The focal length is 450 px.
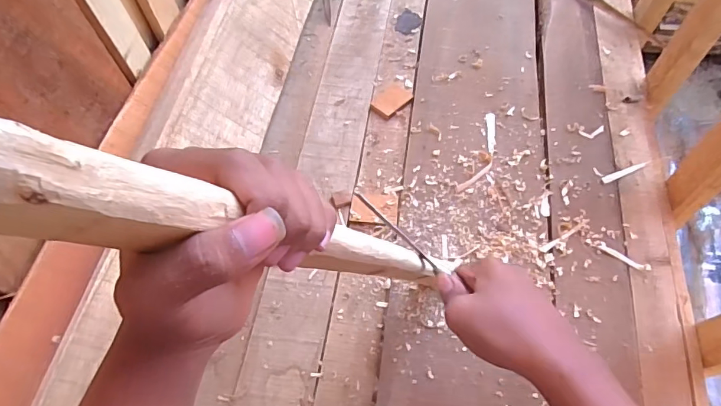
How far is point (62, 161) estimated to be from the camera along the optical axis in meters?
0.129

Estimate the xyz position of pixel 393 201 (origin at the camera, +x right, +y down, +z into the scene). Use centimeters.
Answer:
(4.5, -0.2, 61.4)

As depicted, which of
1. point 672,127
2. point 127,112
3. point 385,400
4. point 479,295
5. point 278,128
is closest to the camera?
point 479,295

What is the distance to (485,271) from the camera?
1.204 feet

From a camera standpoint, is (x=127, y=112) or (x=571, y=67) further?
(x=571, y=67)

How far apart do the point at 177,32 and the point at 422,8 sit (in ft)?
1.364

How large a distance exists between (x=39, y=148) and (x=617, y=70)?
2.683 feet

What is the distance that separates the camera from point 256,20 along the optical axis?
2.302 ft

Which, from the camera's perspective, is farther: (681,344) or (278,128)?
(278,128)

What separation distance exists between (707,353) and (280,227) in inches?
21.89

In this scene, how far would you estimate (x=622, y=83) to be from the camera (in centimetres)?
71.9

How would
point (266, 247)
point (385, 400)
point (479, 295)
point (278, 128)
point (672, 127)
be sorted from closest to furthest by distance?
point (266, 247) < point (479, 295) < point (385, 400) < point (278, 128) < point (672, 127)

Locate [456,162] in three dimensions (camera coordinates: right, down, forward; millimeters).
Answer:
(135, -57, 639)

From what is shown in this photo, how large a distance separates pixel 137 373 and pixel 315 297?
33.0 centimetres

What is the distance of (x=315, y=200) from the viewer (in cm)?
23.1

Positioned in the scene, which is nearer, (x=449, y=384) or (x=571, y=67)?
(x=449, y=384)

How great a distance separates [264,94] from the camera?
2.222ft

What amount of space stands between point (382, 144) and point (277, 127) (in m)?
0.162

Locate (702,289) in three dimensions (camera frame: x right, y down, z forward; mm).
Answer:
(767, 193, 994)

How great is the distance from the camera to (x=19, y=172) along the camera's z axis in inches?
4.72

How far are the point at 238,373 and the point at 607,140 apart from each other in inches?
23.16

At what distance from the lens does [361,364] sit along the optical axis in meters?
0.512

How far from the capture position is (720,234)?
1.012 metres
